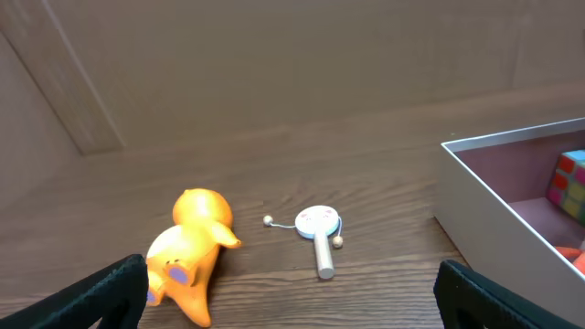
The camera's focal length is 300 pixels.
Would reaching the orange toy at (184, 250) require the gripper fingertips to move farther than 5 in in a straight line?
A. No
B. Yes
B. Yes

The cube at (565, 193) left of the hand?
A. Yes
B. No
B. No

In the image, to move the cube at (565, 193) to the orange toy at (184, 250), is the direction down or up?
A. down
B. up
A. down

